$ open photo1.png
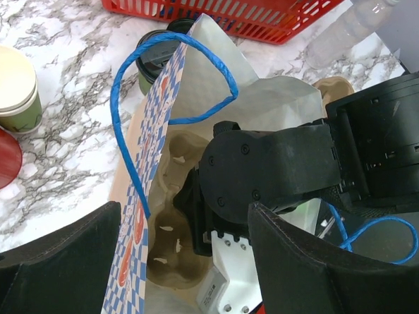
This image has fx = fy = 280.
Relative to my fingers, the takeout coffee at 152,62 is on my left.
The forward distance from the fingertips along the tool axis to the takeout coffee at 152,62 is 11.8 inches.
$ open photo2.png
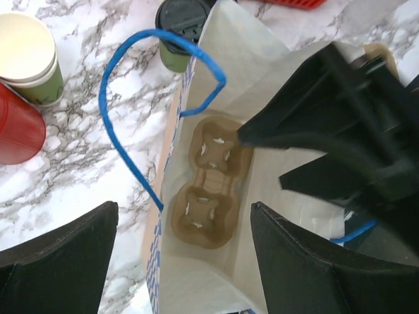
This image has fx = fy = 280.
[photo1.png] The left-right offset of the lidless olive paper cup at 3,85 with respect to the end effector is 9.1 inches left.
